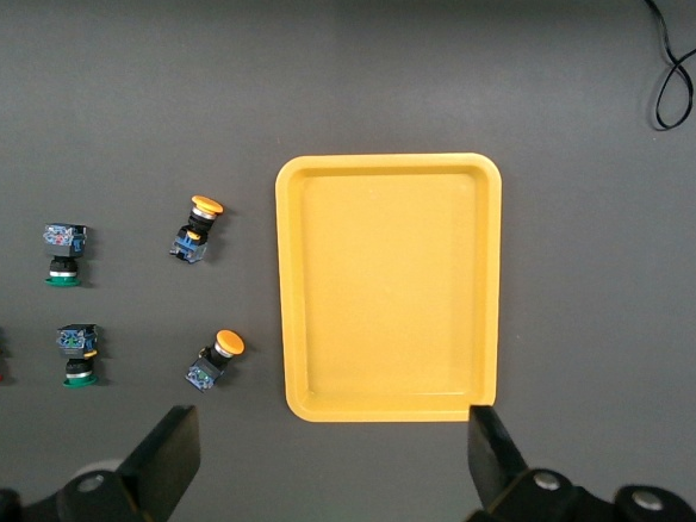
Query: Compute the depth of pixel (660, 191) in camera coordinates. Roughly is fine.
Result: The z-distance from the camera to pixel (660, 191) is 22 in.
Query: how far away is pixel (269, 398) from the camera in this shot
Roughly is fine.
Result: Looking through the camera, pixel (269, 398) is about 24 in away.
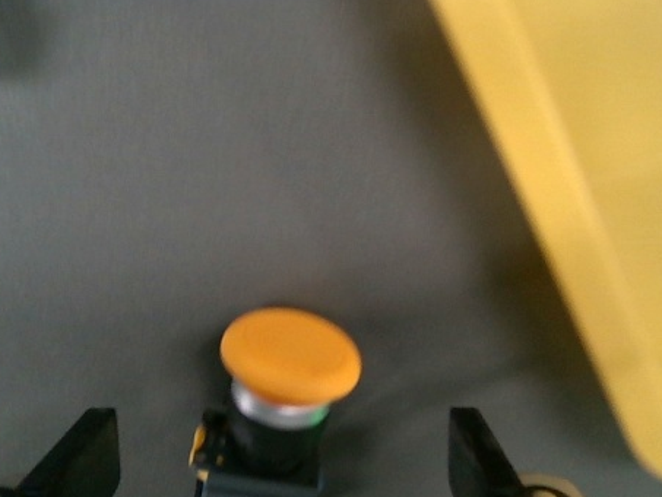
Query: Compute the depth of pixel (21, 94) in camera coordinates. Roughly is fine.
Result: The z-distance from the camera to pixel (21, 94) is 6 in.
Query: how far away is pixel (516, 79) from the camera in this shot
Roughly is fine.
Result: Looking through the camera, pixel (516, 79) is about 5 in away.
